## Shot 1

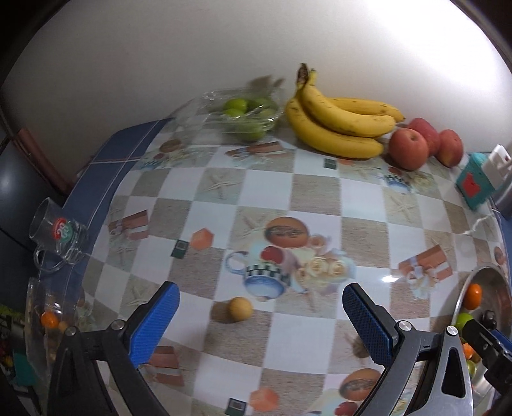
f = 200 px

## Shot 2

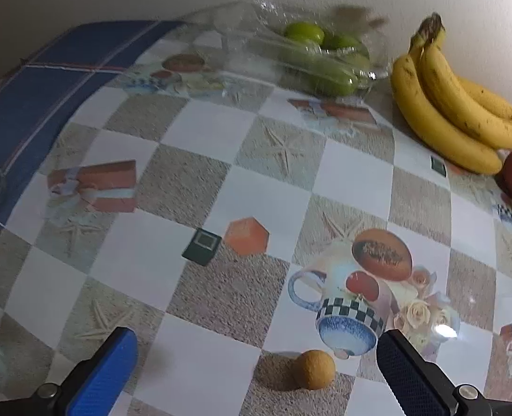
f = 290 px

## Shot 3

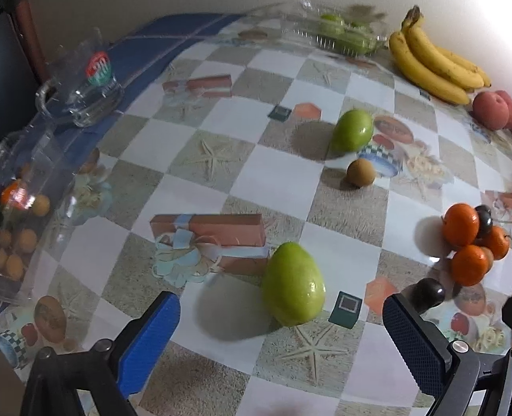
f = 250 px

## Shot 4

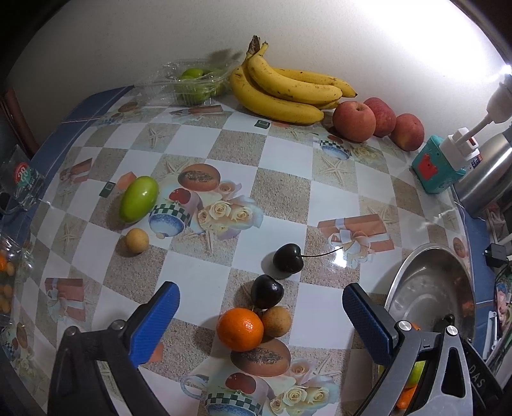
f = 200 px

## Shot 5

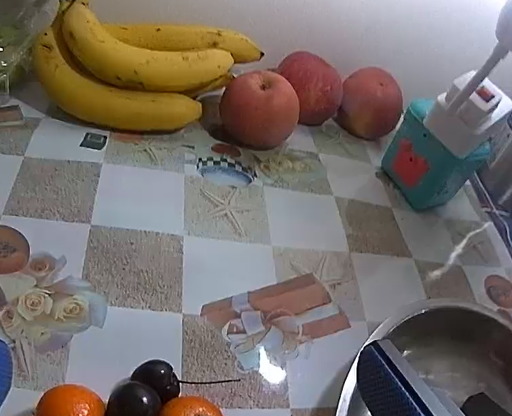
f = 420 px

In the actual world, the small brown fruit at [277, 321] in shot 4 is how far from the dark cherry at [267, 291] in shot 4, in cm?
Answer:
~2.6 cm
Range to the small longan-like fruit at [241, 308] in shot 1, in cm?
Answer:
~17.4 cm
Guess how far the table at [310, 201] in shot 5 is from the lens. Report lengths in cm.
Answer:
~35.5 cm
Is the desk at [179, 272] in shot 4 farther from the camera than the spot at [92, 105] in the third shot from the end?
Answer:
no
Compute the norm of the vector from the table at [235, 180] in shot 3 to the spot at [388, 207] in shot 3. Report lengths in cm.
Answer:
~13.6 cm
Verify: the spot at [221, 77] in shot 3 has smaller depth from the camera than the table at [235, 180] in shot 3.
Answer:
no
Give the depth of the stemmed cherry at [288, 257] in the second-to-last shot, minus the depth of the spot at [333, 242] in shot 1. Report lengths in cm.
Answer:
-5.0 cm
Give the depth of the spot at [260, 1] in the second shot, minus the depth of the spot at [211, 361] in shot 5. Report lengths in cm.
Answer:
7.4 cm
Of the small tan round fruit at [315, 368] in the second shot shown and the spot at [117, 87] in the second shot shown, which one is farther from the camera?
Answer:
the spot at [117, 87] in the second shot shown
